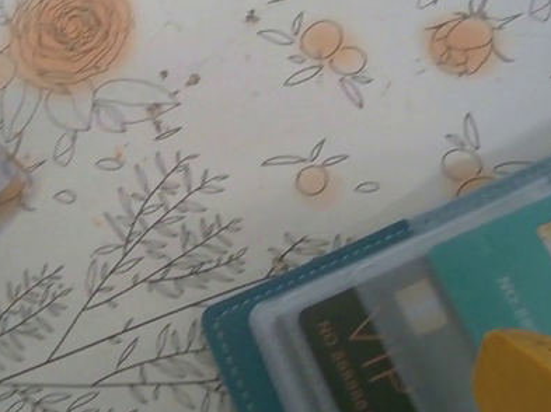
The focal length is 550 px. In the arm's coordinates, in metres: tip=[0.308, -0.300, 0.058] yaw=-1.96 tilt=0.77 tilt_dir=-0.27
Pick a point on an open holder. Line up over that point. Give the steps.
Open holder: pixel (232, 345)
Going straight down, the gripper lands at: (227, 354)
Gap right in the image ≈ 0.001 m
Gap up in the image ≈ 0.003 m
Image right, in the arm's axes = (cos(yaw), sin(yaw)) = (cos(-1.96), sin(-1.96)) = (-0.379, -0.925)
Image up, in the arm's axes = (-sin(yaw), cos(yaw)) = (0.925, -0.379)
Move = gap right × image right + gap up × image up = 0.001 × (-0.379, -0.925) + 0.003 × (0.925, -0.379) = (0.002, -0.002) m
Target = tip + move = (0.308, -0.300) + (0.002, -0.002) = (0.310, -0.302) m
Length of the move = √(0.002² + (-0.002)²) = 0.003 m
Lined up to begin with (within 0.02 m)? 0.003 < 0.02, so yes
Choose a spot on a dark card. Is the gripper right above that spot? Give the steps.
Dark card: pixel (358, 359)
Going straight down, the gripper lands at: (227, 354)
Gap right in the image ≈ 0.031 m
Gap up in the image ≈ -0.001 m
Image right, in the arm's axes = (cos(yaw), sin(yaw)) = (cos(-1.96), sin(-1.96)) = (-0.379, -0.925)
Image up, in the arm's axes = (-sin(yaw), cos(yaw)) = (0.925, -0.379)
Move = gap right × image right + gap up × image up = 0.031 × (-0.379, -0.925) + (-0.001) × (0.925, -0.379) = (-0.013, -0.028) m
Target = tip + move = (0.308, -0.300) + (-0.013, -0.028) = (0.295, -0.328) m
Length of the move = √((-0.013)² + (-0.028)²) = 0.031 m
Lined up (within 0.02 m)? 0.031 ≥ 0.02, so no
